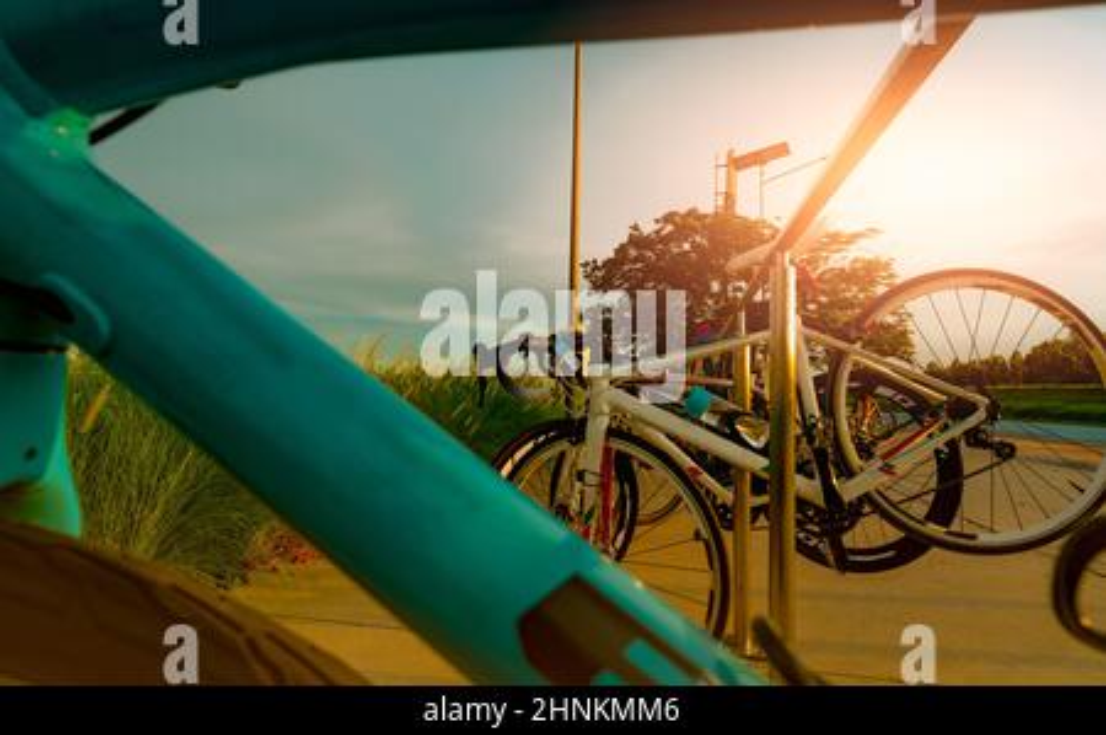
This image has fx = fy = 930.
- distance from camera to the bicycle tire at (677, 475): 218.4 cm
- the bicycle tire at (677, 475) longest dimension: 59.1 cm
